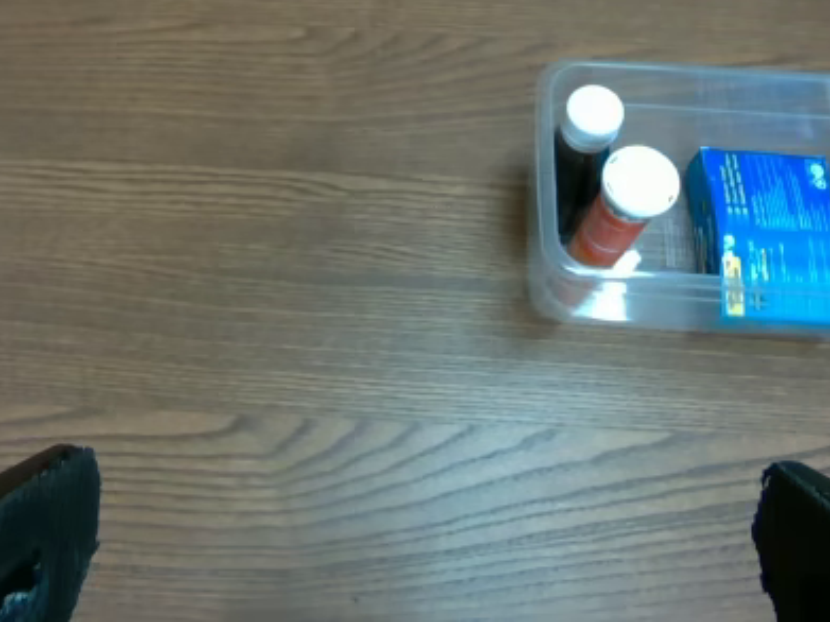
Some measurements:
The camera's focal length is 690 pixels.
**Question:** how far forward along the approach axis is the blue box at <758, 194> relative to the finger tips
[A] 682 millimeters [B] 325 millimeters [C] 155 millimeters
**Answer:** B

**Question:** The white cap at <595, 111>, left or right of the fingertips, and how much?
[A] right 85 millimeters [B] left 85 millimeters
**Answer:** A

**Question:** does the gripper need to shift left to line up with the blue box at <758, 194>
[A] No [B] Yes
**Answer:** A

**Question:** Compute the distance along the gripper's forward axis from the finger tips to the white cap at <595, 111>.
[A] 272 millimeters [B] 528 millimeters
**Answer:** A

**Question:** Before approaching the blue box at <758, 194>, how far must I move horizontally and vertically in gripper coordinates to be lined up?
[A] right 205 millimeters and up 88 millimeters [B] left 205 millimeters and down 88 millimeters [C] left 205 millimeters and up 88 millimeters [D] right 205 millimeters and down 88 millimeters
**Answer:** D

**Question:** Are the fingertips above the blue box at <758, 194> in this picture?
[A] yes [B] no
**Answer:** B

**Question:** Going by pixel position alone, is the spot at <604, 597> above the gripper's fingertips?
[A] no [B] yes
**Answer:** A

